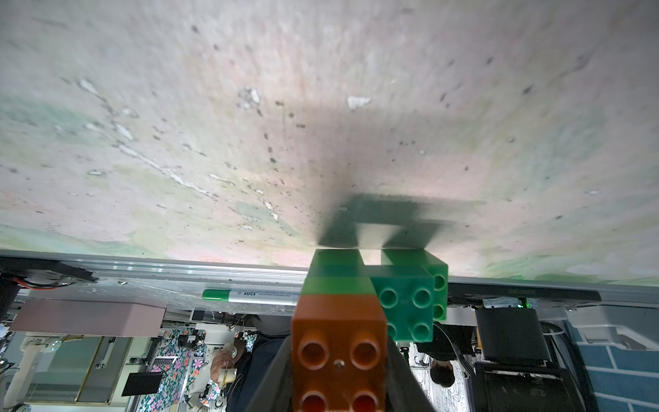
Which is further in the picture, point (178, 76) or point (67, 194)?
point (67, 194)

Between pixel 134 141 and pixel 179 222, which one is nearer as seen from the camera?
pixel 134 141

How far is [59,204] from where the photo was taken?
0.435ft

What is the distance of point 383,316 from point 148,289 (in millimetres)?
425

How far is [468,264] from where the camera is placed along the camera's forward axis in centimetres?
19.8

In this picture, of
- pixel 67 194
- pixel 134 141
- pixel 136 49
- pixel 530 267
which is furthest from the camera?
pixel 530 267

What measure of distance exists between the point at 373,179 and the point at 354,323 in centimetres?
5.2

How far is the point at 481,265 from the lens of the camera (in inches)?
7.83

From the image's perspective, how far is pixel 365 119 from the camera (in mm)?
71

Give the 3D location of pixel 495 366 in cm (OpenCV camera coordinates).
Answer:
(18.4, 16.7, 25.1)

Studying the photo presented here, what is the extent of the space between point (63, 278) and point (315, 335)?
1.188 ft

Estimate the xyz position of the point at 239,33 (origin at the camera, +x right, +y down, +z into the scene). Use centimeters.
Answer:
(-2.0, -3.5, 5.3)

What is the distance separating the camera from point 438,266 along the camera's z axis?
134 mm

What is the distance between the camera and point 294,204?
0.119m

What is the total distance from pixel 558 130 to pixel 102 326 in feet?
2.662

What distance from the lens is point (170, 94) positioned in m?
0.067

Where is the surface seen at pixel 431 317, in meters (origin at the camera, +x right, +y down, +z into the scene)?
(0.052, 0.053, 0.117)

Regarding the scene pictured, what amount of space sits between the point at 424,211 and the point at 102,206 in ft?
0.581

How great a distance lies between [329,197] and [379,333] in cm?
5.9

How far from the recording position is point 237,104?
2.70 inches

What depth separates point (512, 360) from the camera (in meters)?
0.241

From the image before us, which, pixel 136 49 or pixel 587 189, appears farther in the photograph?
pixel 587 189

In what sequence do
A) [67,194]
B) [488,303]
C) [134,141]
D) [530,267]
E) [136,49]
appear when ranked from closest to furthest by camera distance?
1. [136,49]
2. [134,141]
3. [67,194]
4. [530,267]
5. [488,303]
